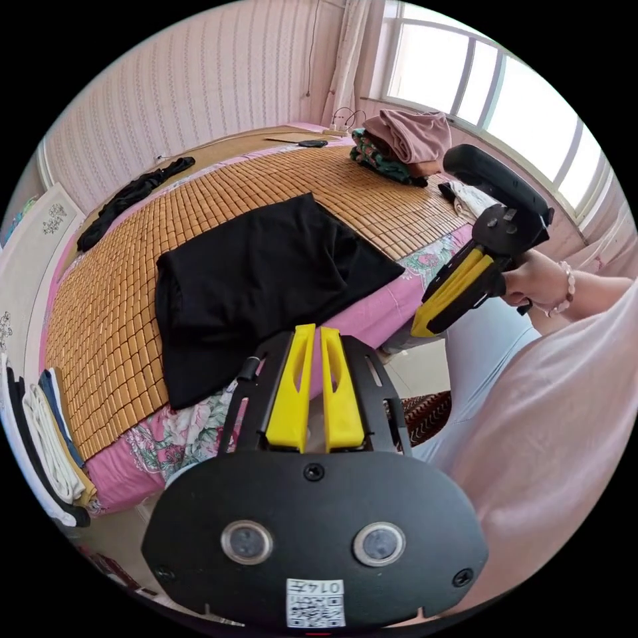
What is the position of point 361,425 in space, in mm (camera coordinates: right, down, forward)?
(16, 39, 65)

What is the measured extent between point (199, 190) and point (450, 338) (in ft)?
3.064

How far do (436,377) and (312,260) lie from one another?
0.880m

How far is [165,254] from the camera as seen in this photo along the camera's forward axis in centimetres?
32.1

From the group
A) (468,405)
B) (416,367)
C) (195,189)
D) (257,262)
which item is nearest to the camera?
(468,405)

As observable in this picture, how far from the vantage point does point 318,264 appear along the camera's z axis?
329mm

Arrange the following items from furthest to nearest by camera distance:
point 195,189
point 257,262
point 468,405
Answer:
point 195,189
point 257,262
point 468,405

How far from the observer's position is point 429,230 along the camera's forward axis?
45.4 cm

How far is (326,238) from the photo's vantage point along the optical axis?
1.131ft

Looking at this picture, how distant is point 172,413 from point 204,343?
0.128 meters

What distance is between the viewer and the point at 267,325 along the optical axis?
0.278m

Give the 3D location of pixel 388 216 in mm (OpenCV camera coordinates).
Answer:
(191, -308, 460)

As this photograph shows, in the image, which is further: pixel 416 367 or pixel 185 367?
pixel 416 367

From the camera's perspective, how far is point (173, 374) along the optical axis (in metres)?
0.236

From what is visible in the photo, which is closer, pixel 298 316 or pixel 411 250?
pixel 298 316

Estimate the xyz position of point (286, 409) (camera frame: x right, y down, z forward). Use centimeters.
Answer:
(-1.4, 3.4, 7.0)

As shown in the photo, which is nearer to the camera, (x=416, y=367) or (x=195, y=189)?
(x=195, y=189)

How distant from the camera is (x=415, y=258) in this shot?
0.396m

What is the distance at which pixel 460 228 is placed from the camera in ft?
1.622

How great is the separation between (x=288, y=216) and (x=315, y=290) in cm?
21.4

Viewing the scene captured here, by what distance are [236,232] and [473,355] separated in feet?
1.723

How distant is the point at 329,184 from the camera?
527 mm

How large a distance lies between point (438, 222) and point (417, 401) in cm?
56.8
